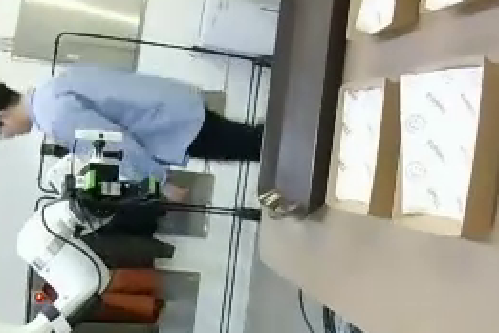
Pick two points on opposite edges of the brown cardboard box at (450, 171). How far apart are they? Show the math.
Physical span ~ 14.5 cm
Endpoints: (447, 234), (456, 66)
Span in the image = sqrt((456 - 447)**2 + (234 - 66)**2) = 168 px
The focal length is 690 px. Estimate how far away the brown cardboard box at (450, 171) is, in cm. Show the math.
Distance from the camera = focal length * physical span / span in the image = 690 * 14.5 / 168 = 59.6 cm
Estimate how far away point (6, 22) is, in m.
4.003
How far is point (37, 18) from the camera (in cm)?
405.5
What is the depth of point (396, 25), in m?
0.712
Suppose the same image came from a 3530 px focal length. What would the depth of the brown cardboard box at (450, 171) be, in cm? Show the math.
Distance from the camera = focal length * physical span / span in the image = 3530 * 14.5 / 168 = 304.7 cm
